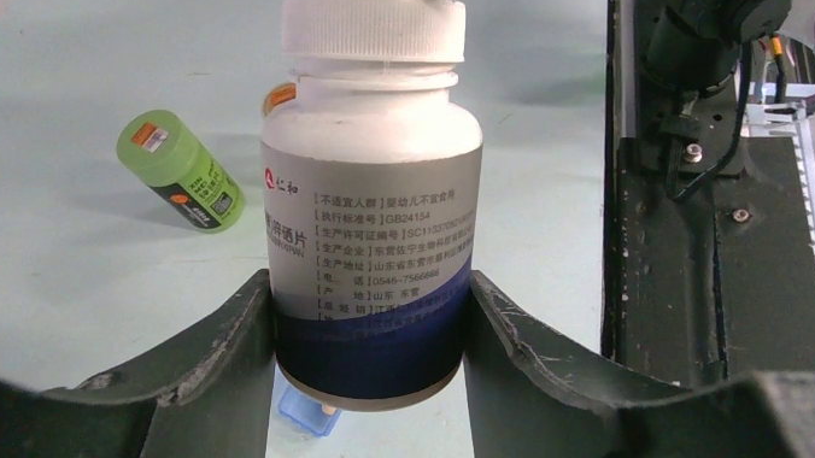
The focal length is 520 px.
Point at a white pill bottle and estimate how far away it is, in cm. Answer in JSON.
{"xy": [369, 141], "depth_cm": 9.7}
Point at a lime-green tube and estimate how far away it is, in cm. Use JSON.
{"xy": [159, 150], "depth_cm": 35.2}
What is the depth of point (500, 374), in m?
0.100
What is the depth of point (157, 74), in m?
0.540
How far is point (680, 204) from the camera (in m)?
0.371
